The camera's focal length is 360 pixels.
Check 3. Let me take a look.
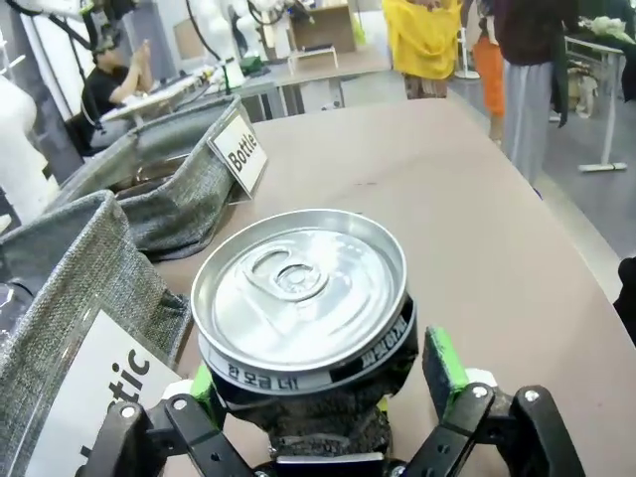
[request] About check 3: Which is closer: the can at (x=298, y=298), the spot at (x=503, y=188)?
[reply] the can at (x=298, y=298)
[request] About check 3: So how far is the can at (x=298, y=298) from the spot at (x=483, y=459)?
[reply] 143 millimeters
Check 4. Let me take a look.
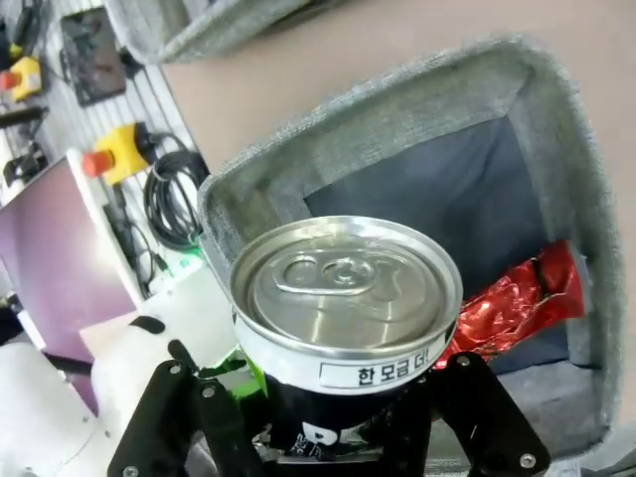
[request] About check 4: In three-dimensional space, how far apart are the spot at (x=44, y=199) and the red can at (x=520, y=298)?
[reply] 751 millimeters
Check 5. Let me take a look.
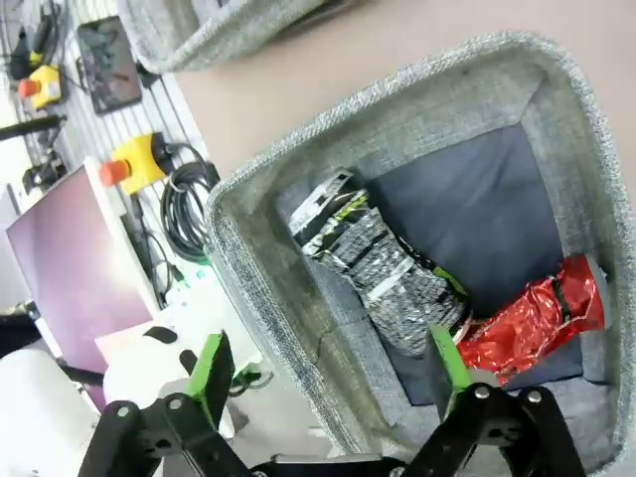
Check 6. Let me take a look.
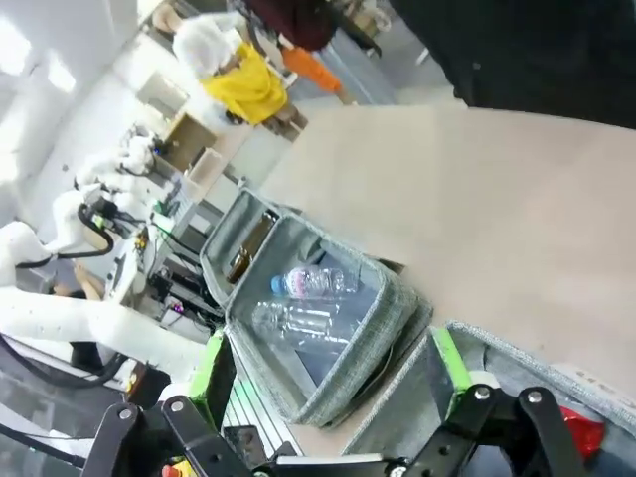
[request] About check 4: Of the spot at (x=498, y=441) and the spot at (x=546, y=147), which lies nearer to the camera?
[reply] the spot at (x=498, y=441)
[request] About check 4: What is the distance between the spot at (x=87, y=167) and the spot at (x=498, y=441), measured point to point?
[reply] 545 millimeters
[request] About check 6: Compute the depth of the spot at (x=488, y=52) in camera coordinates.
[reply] 462 millimeters
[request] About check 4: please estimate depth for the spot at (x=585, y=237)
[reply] 186 millimeters
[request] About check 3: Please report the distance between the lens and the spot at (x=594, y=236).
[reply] 1551 millimeters
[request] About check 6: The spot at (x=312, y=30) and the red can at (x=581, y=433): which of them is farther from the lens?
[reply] the spot at (x=312, y=30)
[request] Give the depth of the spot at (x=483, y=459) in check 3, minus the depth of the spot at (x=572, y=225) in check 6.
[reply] -190 millimeters
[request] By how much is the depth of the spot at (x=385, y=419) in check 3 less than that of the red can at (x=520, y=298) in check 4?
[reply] 57 millimeters
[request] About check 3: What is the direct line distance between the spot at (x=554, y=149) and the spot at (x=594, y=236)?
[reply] 1140 millimeters
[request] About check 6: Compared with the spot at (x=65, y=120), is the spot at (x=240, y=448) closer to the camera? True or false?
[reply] true
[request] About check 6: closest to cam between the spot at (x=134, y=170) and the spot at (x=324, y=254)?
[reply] the spot at (x=324, y=254)
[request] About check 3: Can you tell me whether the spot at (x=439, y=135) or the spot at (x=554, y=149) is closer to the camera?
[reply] the spot at (x=439, y=135)
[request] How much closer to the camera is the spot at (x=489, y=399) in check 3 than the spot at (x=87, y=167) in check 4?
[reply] 344 millimeters
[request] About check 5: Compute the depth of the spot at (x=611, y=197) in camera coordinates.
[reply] 118 millimeters
